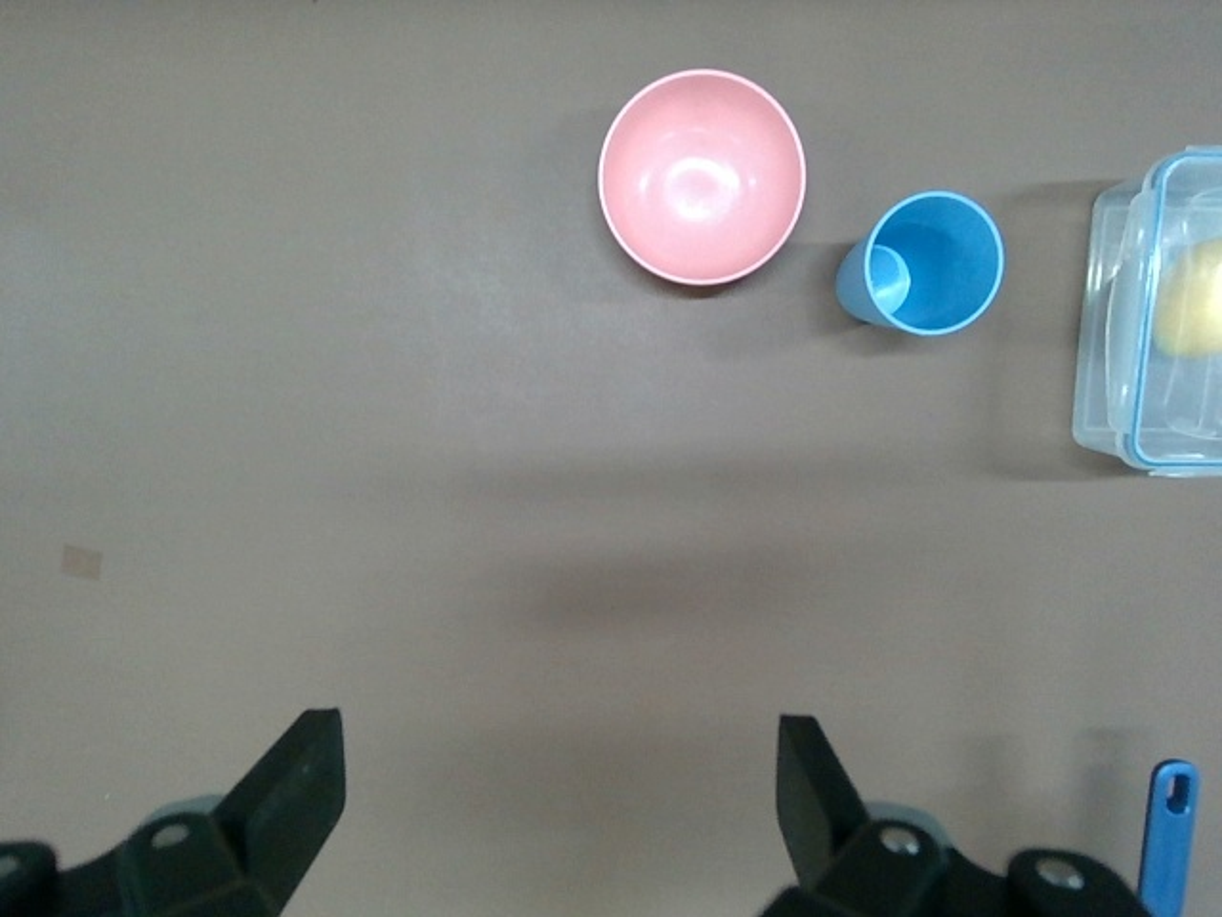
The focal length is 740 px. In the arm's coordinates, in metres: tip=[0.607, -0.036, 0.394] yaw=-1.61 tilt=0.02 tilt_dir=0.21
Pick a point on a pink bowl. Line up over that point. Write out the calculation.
Pink bowl: at (701, 176)
Where the gripper would land: (598, 489)
Offset right in the image ≈ 0.075 m
Offset up in the image ≈ 0.223 m
Image right, in the arm's axes = (cos(yaw), sin(yaw)) = (cos(-1.61), sin(-1.61)) = (-0.039, -0.999)
Image up, in the arm's axes = (-sin(yaw), cos(yaw)) = (0.999, -0.039)
Move = offset right * image right + offset up * image up = 0.075 * (-0.039, -0.999) + 0.223 * (0.999, -0.039) = (0.220, -0.084) m
Goal = tip + move = (0.607, -0.036) + (0.220, -0.084) = (0.827, -0.120) m
Length of the move = sqrt(0.220^2 + (-0.084)^2) = 0.235 m
Lined up to begin with (within 0.02 m)? 0.235 >= 0.02, so no
